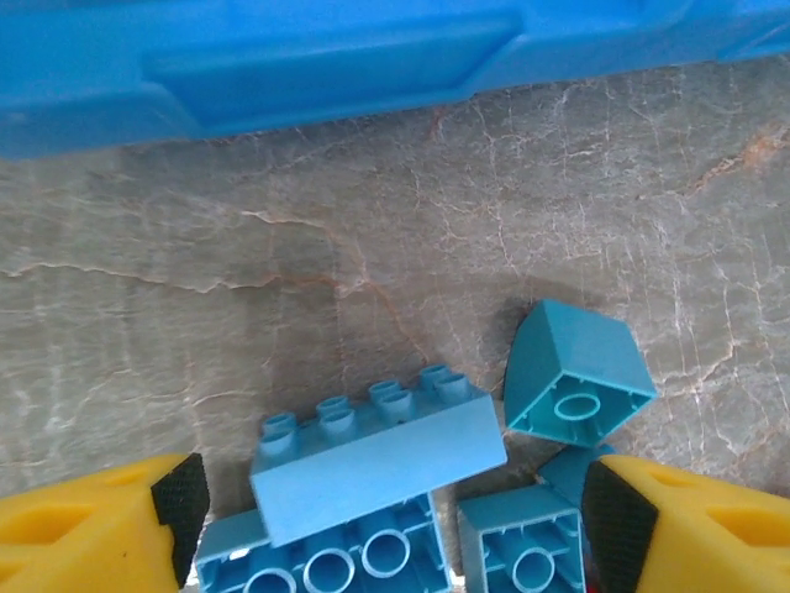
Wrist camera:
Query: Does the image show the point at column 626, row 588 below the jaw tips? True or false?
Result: True.
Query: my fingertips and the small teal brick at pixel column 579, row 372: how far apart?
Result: I estimate 6.4 centimeters.
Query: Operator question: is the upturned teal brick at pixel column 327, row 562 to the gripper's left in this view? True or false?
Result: True
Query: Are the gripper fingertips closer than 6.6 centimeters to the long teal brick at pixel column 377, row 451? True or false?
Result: True
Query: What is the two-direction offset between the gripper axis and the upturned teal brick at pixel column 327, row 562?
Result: You'd move 1.8 centimeters to the left and 5.1 centimeters down.
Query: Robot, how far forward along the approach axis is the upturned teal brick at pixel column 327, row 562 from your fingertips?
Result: Still 1.8 centimeters.
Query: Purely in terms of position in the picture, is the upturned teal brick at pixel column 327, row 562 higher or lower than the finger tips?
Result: In the picture, the upturned teal brick at pixel column 327, row 562 appears lower than the finger tips.
